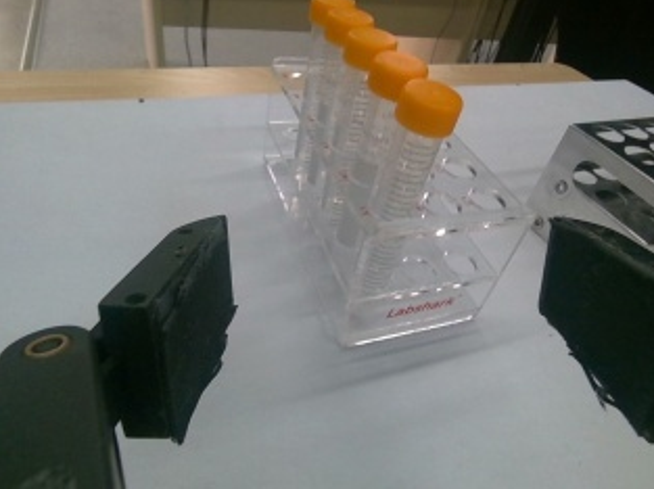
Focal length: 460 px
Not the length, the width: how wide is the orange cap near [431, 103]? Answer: 1.9 centimeters
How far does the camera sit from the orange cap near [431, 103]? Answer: 14.4 centimeters
